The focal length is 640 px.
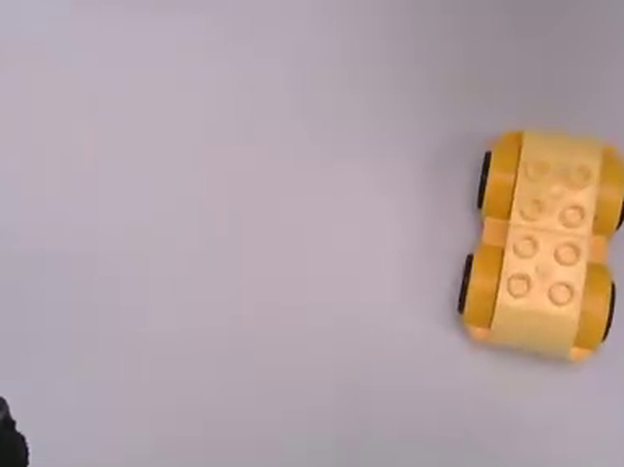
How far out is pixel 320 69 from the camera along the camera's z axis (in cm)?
32.8

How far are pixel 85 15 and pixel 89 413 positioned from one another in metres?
0.222

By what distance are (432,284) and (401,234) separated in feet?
0.091

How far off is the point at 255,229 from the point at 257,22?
115mm

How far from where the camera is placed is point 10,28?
37.6 centimetres

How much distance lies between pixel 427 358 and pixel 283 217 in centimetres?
9.6

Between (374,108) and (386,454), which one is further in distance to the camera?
(374,108)

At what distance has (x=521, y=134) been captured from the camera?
27.2 cm

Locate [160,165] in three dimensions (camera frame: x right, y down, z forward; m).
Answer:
(-0.079, -0.036, 0.336)

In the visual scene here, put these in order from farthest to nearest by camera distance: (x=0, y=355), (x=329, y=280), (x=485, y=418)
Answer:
1. (x=0, y=355)
2. (x=329, y=280)
3. (x=485, y=418)

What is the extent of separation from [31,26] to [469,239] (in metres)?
0.281

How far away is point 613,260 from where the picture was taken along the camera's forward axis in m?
0.280

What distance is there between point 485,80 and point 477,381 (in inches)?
5.63

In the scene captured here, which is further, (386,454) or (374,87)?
(374,87)

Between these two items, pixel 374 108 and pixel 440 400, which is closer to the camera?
pixel 440 400

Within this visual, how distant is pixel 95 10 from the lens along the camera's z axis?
0.366 m

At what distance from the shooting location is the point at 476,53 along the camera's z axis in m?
0.313

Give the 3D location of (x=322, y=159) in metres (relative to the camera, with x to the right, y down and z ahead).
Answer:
(0.005, -0.037, 0.318)

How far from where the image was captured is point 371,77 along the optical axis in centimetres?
32.2

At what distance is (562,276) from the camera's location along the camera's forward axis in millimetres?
246

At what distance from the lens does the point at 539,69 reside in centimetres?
30.4

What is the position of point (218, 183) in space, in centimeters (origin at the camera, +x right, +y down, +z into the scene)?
(-4.8, -2.6, 32.7)

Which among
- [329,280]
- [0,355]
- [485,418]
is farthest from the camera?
[0,355]
